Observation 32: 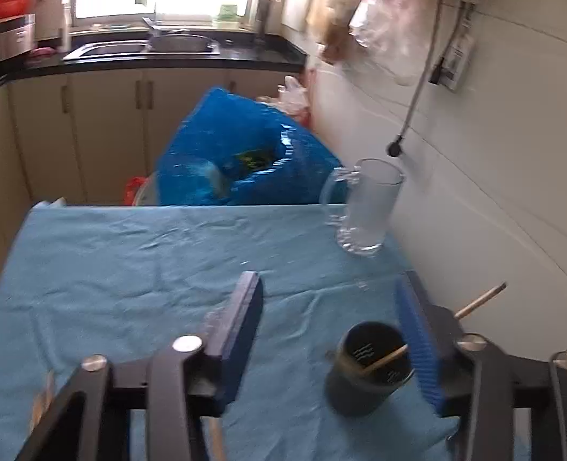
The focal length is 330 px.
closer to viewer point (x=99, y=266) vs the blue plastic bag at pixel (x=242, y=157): point (x=99, y=266)
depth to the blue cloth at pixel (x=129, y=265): 18.5 in
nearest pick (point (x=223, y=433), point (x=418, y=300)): point (x=418, y=300)
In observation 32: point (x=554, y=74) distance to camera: 12.6 in
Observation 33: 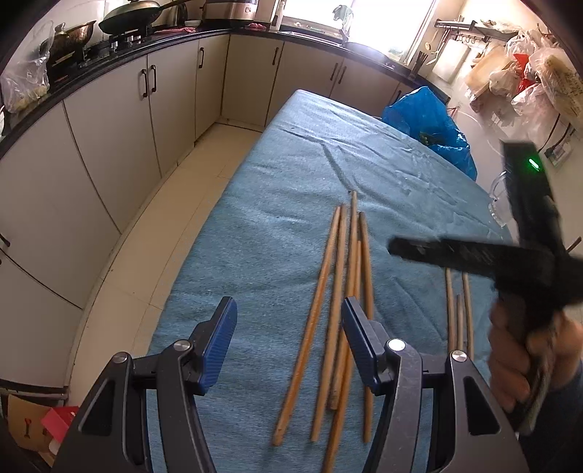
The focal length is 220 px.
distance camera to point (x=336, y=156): 12.2 in
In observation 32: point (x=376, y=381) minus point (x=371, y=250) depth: -10.3 in
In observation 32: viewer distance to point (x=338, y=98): 41.2 in
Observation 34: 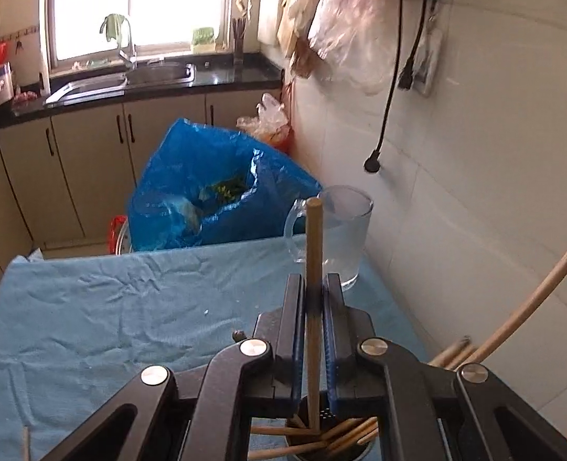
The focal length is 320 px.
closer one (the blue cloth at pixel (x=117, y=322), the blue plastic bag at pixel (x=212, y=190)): the blue cloth
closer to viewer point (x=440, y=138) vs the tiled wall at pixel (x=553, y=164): the tiled wall at pixel (x=553, y=164)
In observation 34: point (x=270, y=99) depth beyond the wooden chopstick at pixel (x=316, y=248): 39.5 in
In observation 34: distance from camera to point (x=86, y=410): 12.2 in
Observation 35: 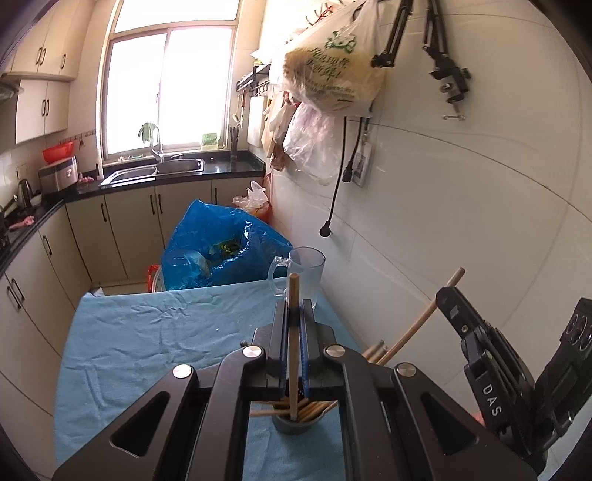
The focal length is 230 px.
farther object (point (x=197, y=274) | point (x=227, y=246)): point (x=227, y=246)
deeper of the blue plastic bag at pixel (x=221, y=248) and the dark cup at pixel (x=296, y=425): the blue plastic bag
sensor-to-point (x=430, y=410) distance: 1.9 in
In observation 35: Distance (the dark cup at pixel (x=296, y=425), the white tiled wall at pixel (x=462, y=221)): 16.4 in
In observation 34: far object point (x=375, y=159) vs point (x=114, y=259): point (x=375, y=159)
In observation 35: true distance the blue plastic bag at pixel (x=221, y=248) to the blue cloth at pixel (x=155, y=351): 20.2 in
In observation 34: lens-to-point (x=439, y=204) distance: 20.0 in
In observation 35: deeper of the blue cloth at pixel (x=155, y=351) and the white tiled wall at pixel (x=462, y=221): the blue cloth
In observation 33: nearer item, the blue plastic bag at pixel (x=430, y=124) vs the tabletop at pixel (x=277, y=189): the tabletop
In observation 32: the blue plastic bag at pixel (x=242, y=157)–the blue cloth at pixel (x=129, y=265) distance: 19.5 in
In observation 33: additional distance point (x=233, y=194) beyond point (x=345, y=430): 3.6 in
